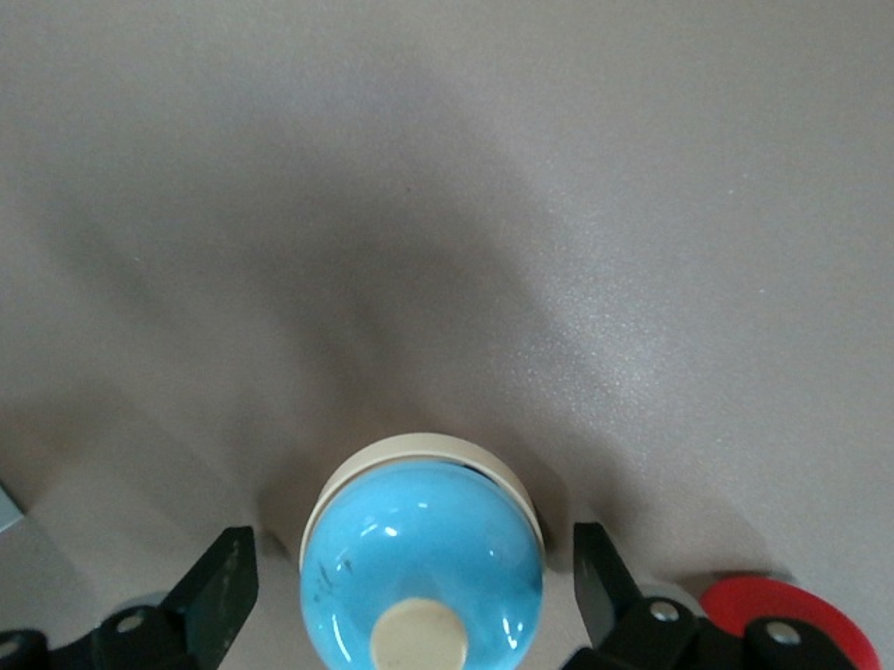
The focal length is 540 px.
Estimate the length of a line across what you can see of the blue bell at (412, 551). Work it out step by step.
True span ≈ 5.7 cm
Endpoints: (301, 551), (544, 551)
Span in pixels = 544 - 301 = 243 px
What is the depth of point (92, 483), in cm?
14.5
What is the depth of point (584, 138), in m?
0.134
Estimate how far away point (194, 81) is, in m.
0.131
